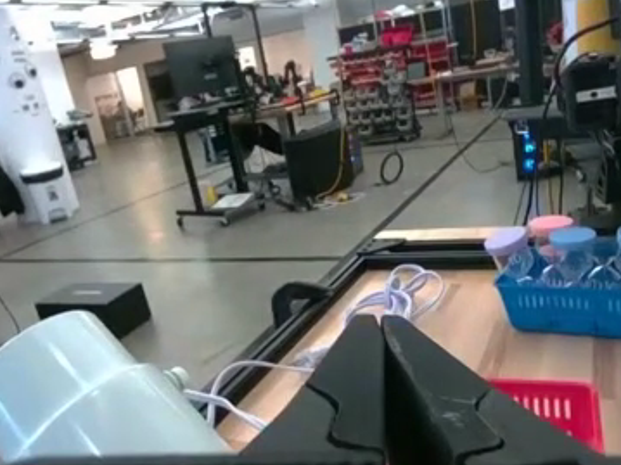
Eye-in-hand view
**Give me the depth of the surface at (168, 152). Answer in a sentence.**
The range from the camera to the surface at (168, 152) is 20.9 feet.

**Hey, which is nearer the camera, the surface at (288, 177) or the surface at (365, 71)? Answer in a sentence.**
When the surface at (288, 177) and the surface at (365, 71) are compared by distance to the camera, the closer is the surface at (288, 177).

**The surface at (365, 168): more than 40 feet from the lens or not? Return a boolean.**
False

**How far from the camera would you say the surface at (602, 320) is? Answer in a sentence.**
The z-distance from the camera to the surface at (602, 320) is 1.7 feet.

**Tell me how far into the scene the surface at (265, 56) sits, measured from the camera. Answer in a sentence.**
From the viewpoint of this photo, the surface at (265, 56) is 18.0 feet away.

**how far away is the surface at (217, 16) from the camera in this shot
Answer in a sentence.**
The distance between the lens and the surface at (217, 16) is 17.9 feet.

